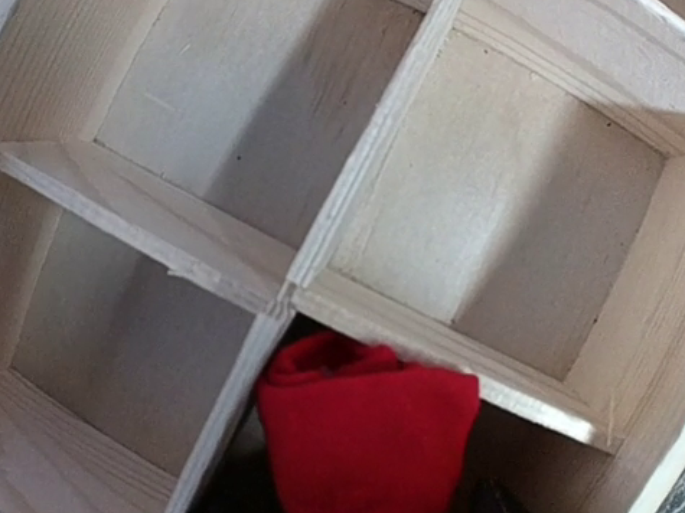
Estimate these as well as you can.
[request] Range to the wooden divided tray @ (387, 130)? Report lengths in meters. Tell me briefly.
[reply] 0.084 m or so.
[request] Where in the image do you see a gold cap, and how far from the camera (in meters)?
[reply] I can't answer that: there isn't a gold cap in the photo.
